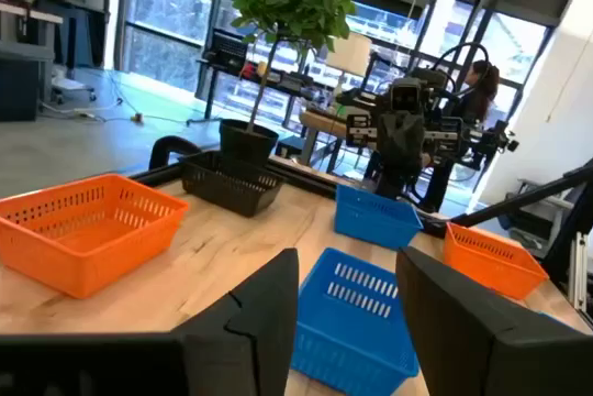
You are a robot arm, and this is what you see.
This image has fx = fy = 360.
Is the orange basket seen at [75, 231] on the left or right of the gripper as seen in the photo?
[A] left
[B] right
[A]
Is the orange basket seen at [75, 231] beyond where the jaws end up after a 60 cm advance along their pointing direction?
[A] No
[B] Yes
[A]
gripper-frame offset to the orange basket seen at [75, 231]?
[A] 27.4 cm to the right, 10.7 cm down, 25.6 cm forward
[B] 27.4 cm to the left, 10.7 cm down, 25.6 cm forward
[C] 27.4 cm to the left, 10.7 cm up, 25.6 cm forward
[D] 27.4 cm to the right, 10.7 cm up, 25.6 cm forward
[B]
